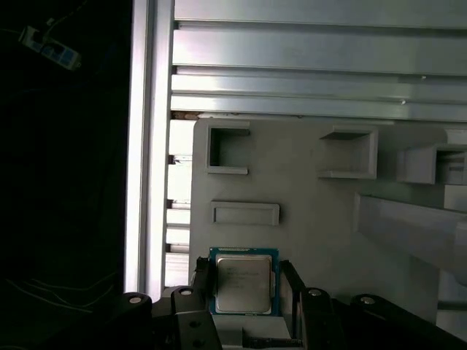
> the grey holder block located at (x=234, y=213) how wide
roughly 0.7 inches
> camera to the small square cpu distance pls
roughly 6.1 inches
> 0.79 inches of clearance, enough for the small square cpu?
nope
> What distance separates the grey holder block located at (x=234, y=213) from the camera?
roughly 9.5 inches
> Before I go further, how long is the grey holder block located at (x=234, y=213)?
roughly 2.2 inches
